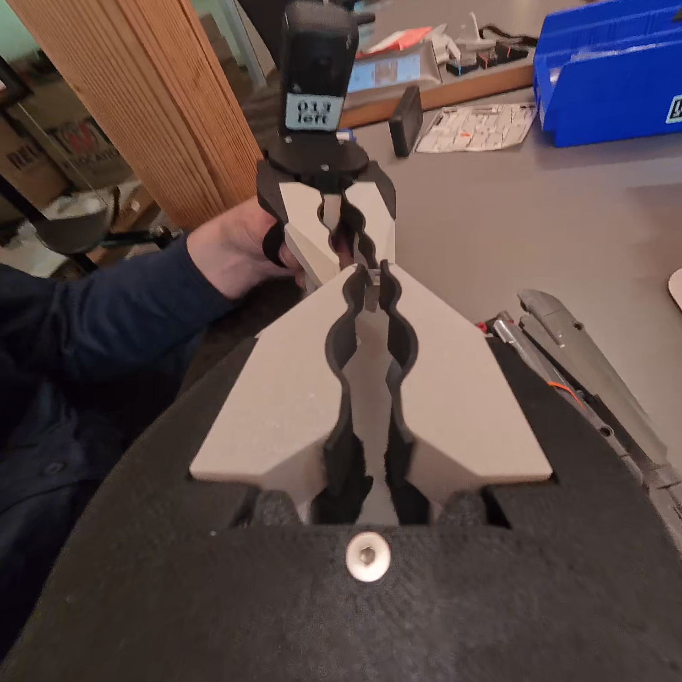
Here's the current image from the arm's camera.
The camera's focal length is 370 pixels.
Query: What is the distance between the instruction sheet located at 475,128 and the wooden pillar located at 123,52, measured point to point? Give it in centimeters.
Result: 52.7 cm
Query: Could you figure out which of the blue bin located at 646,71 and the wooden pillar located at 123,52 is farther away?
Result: the wooden pillar
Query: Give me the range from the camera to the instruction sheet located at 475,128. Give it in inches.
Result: 20.4 in
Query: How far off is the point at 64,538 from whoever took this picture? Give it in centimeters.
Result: 31.5 cm
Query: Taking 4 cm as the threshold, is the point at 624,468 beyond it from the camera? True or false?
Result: true
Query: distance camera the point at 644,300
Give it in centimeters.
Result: 27.7 cm
